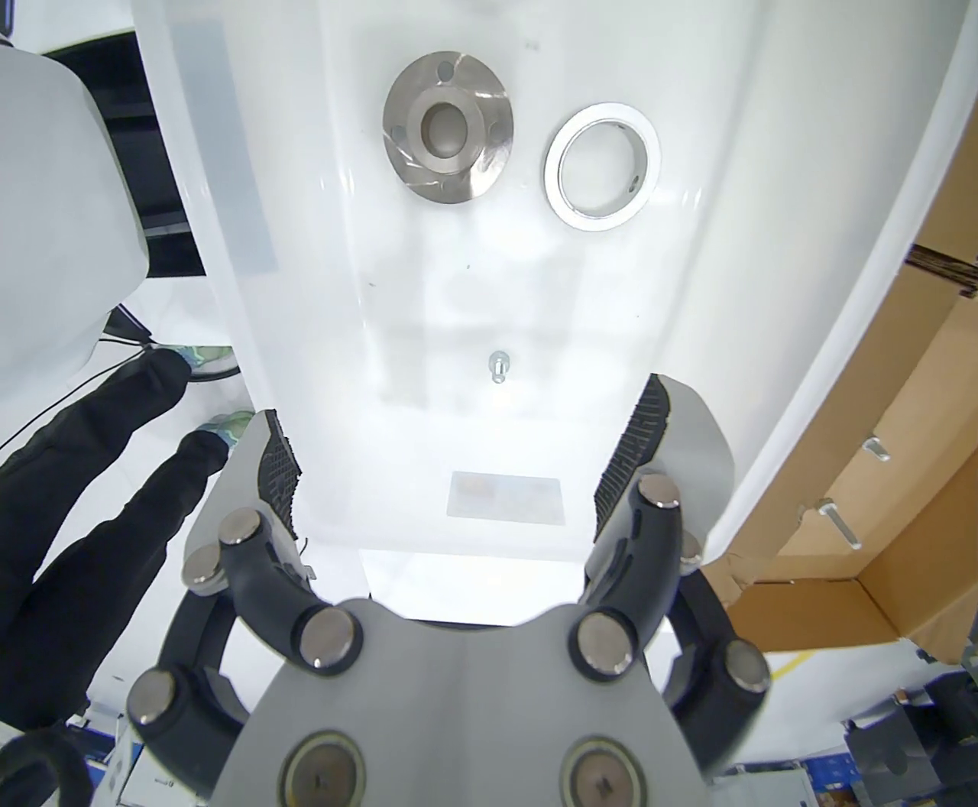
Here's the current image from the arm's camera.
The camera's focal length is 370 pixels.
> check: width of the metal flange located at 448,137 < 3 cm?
Nope
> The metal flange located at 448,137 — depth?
~14.4 cm
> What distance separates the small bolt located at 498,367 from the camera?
~21.4 cm
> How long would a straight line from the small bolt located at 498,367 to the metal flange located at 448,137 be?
~11.5 cm
